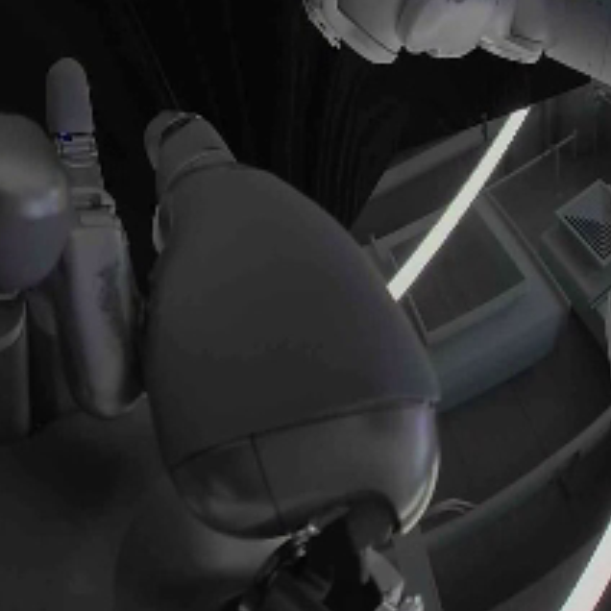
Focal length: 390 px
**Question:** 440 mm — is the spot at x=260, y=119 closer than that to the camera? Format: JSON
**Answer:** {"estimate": false}

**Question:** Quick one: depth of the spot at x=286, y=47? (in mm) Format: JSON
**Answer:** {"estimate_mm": 887}

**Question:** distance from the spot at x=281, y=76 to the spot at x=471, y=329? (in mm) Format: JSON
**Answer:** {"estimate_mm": 1842}

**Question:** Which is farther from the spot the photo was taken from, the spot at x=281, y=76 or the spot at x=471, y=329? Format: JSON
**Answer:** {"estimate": "spot at x=471, y=329"}

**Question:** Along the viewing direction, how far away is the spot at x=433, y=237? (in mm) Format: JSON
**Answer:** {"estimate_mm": 1744}

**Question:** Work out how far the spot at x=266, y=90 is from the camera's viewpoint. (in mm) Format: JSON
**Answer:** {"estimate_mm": 888}

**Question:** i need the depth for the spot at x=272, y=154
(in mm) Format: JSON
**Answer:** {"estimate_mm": 968}

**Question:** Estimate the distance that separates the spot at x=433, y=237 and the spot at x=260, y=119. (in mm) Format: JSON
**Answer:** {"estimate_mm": 1087}

